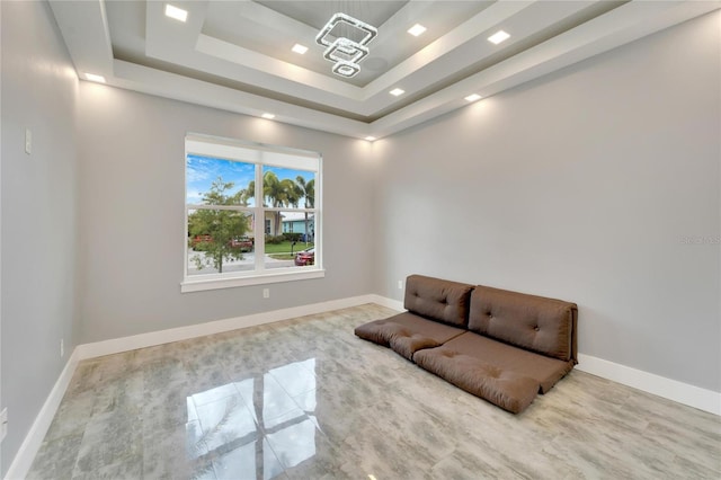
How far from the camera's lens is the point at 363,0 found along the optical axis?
2.59 m

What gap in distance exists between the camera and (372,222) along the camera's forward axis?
5.29 meters

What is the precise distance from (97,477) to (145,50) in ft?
10.9

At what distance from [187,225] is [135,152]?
94cm

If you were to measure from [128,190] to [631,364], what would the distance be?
5.11 meters

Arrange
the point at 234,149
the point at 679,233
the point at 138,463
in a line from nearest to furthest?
the point at 138,463 < the point at 679,233 < the point at 234,149

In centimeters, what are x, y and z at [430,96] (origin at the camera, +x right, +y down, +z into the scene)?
(90, -184, 386)

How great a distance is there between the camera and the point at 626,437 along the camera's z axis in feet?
6.31

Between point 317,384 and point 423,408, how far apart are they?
903mm

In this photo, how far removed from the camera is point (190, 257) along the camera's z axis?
3.78 m

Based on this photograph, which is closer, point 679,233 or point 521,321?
point 679,233

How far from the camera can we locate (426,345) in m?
3.08

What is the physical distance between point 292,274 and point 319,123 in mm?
2229

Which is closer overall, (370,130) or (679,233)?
(679,233)

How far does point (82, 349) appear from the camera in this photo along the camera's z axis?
9.93 feet

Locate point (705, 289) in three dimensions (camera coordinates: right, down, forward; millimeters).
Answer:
(2534, 360, 2211)

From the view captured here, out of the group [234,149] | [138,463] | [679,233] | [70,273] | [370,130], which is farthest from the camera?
[370,130]

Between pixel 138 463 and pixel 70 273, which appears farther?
pixel 70 273

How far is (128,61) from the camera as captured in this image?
10.1 ft

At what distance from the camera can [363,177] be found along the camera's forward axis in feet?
17.0

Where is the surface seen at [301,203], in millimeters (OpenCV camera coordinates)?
(-930, -576, 4738)

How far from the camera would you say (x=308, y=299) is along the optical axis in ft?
15.2

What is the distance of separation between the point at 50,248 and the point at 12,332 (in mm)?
838
